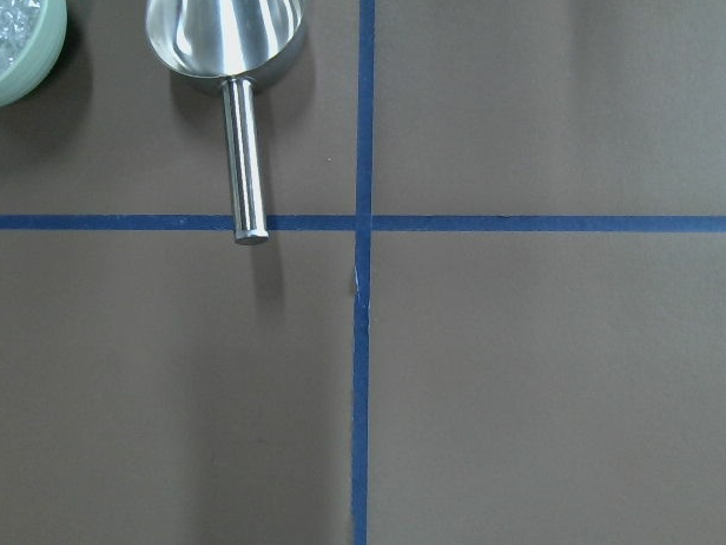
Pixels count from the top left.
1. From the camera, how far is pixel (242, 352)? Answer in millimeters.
347 millimeters
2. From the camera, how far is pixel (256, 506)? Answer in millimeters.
340 millimeters
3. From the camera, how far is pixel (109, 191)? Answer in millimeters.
358 millimeters
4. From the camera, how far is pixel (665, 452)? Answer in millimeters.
329 millimeters
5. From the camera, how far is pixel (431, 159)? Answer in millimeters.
347 millimeters
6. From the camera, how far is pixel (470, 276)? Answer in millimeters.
341 millimeters
